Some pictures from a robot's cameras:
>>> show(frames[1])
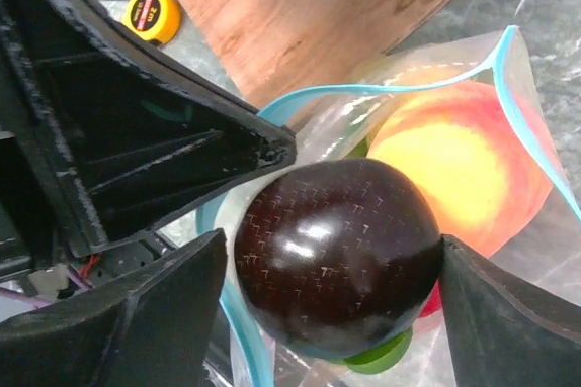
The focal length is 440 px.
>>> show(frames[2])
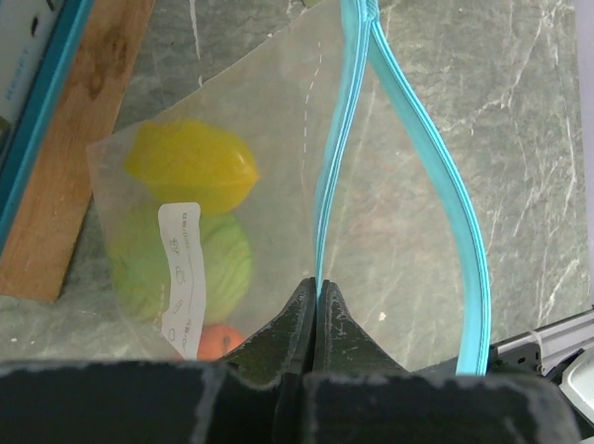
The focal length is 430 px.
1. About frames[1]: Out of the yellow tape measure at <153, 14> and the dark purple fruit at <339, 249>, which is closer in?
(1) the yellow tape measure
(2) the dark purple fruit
2
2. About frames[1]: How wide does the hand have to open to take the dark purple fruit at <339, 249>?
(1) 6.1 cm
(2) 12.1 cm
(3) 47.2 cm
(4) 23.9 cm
1
